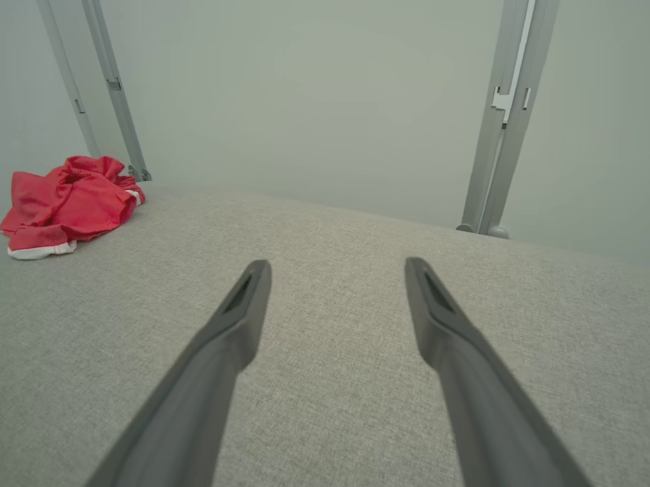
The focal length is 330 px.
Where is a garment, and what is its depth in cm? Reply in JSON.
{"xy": [74, 201], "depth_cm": 42.7}
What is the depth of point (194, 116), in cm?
89.3
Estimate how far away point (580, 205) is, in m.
0.597
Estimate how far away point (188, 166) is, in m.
0.993
